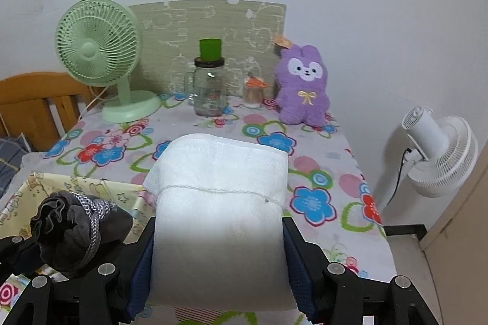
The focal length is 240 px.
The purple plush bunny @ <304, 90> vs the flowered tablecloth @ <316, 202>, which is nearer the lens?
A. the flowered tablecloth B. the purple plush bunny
A.
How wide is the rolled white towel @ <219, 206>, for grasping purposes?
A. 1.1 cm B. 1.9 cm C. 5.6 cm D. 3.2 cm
C.
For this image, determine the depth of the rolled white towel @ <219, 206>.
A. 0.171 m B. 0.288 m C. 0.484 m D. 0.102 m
D.
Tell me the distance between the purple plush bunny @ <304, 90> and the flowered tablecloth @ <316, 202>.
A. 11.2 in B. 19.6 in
A.
